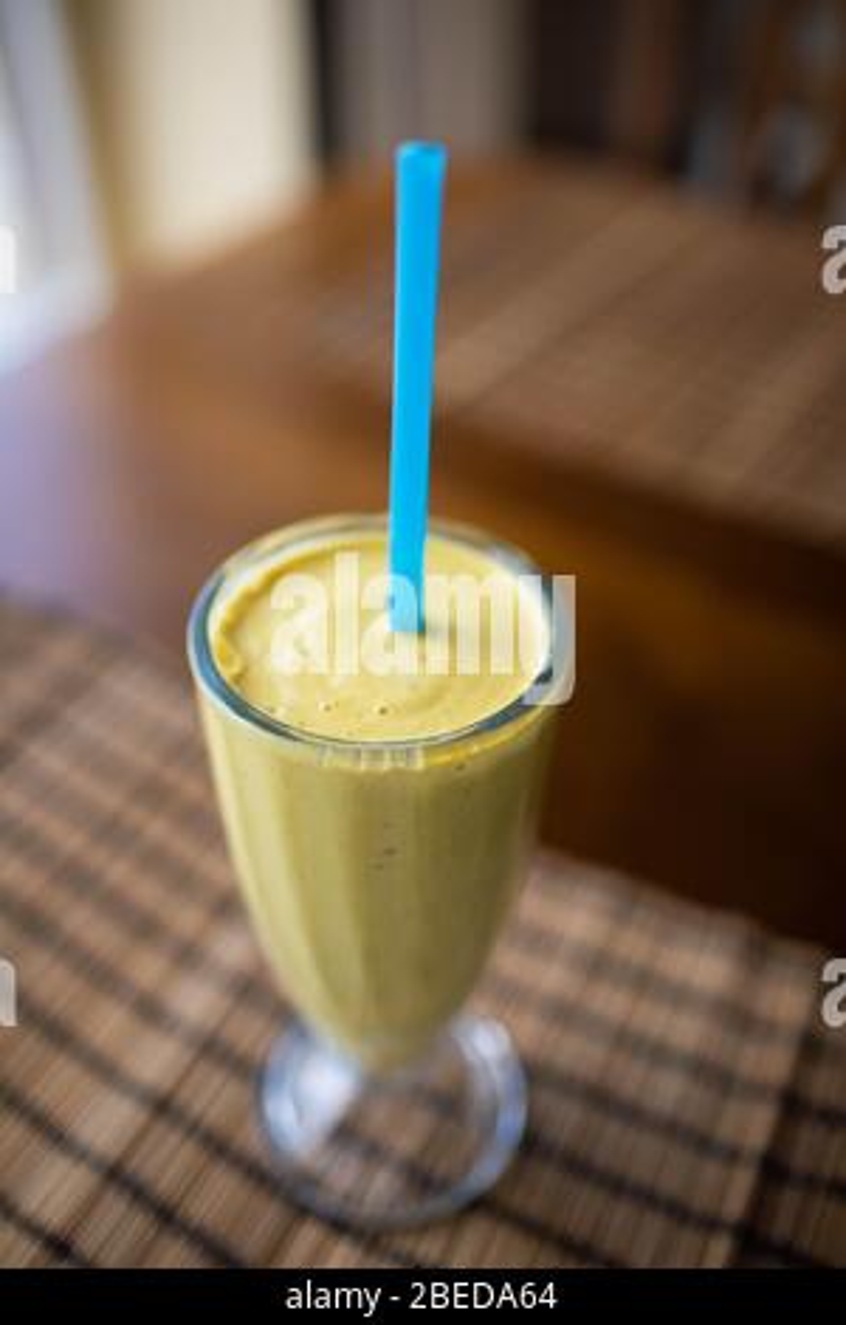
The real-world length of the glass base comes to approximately 3 in.
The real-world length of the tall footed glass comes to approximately 7 in.
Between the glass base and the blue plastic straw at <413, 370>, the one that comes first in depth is the blue plastic straw.
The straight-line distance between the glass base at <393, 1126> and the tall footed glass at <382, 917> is 4 in.
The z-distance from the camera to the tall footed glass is 17 in.
